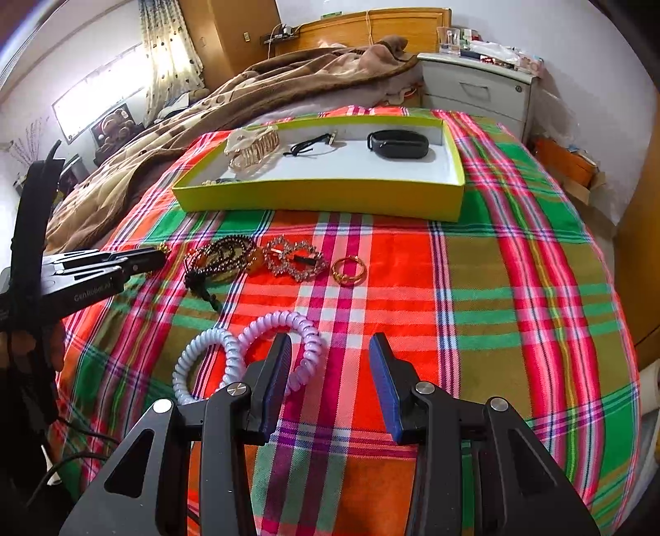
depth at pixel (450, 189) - 0.151 m
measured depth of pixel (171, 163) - 0.471 m
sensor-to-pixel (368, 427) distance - 0.103 m
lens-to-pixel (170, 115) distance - 1.602 m
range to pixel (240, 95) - 0.853 m
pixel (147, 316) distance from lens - 0.169 m
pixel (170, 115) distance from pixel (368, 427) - 2.572 m
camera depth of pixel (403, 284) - 0.150 m
